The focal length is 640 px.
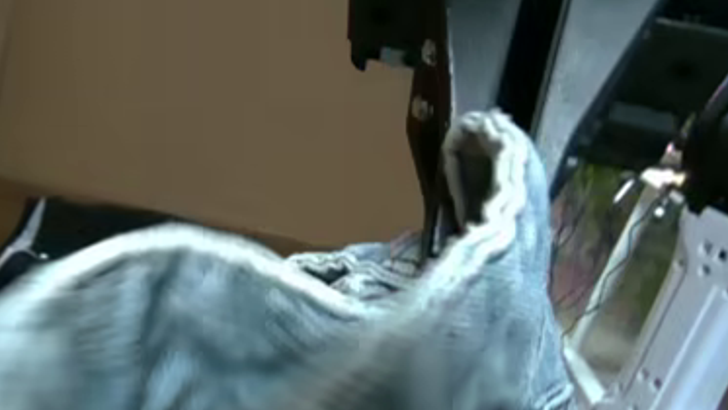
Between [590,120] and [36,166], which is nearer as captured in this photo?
[590,120]

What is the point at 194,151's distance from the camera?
2.972ft

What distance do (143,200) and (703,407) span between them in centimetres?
73.1

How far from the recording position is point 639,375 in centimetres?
49.1

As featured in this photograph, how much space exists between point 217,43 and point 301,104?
145 millimetres

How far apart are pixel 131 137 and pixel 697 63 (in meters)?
0.832

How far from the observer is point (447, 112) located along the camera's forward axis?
13.7cm

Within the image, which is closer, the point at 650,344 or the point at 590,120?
the point at 590,120

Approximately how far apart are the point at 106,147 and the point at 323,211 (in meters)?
0.336

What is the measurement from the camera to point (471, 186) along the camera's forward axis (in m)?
0.114

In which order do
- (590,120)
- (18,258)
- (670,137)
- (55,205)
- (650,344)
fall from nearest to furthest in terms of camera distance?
(590,120), (670,137), (650,344), (18,258), (55,205)

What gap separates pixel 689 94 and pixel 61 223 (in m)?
0.730

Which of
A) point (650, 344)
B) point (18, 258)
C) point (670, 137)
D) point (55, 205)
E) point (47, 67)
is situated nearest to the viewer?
point (670, 137)

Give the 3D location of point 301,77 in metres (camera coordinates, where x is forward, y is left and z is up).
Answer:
(0.888, 0.090, 0.179)

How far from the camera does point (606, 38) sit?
0.455ft

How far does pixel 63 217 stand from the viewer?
29.97 inches

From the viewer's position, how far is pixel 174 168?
35.86 inches

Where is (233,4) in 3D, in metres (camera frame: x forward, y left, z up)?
(0.849, 0.180, 0.274)

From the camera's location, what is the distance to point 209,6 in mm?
847

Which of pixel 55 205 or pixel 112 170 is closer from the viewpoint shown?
pixel 55 205

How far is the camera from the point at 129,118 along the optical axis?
881mm

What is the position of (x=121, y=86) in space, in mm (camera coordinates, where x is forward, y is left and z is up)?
(867, 347, 170)

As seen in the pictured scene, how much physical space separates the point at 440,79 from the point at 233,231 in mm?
847
